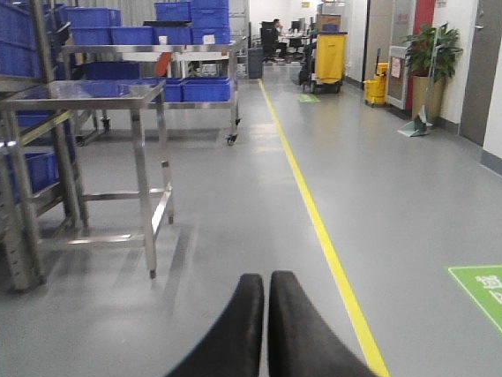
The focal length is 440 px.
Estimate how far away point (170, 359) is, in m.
1.434
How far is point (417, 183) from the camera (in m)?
3.015
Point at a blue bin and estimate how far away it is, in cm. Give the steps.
Location: (123, 34)
Opposite edges: (112, 35), (153, 35)
Size in the image = 153 - 112 = 41 px
True size ≈ 35.5 cm
Depth = focal length × true size / size in the image = 440 × 35.5 / 41 = 381.0 cm
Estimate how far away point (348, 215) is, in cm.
250.9
